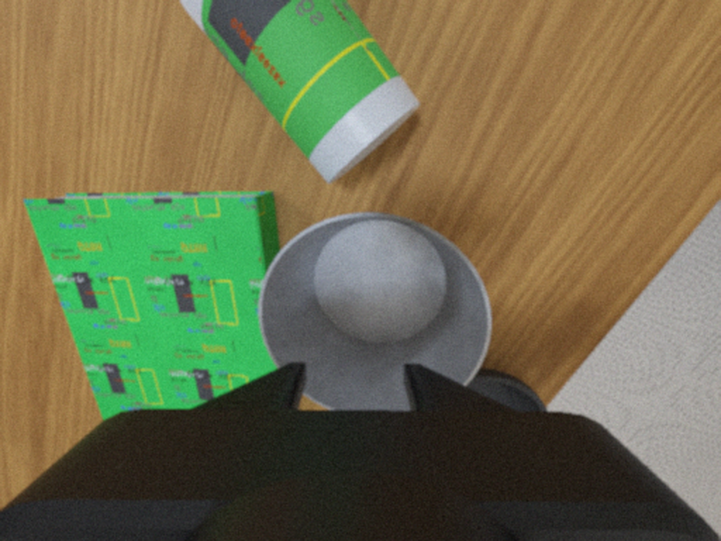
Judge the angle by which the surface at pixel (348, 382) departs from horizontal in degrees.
77
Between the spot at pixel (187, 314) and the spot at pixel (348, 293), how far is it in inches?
4.3
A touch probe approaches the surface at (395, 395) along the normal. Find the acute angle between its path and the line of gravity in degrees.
78
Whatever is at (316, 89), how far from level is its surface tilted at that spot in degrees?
4
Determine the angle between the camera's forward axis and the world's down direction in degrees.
21
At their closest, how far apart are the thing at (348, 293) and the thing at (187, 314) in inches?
0.6
